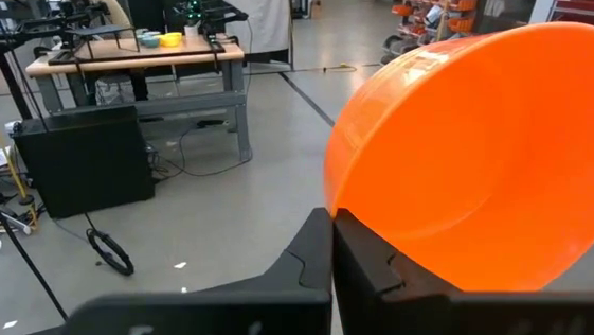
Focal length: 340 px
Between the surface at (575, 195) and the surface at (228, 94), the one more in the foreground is the surface at (575, 195).
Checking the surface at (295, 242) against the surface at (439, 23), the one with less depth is the surface at (295, 242).
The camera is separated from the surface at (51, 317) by 1.55 m.
